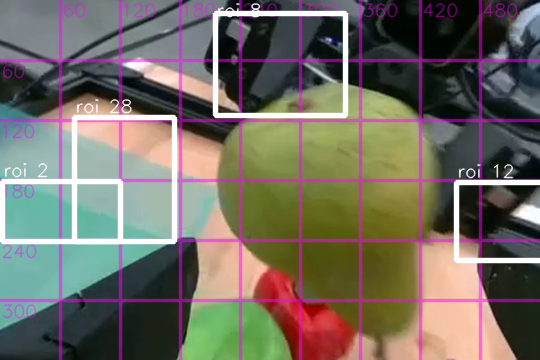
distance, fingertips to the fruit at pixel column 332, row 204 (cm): 1.9
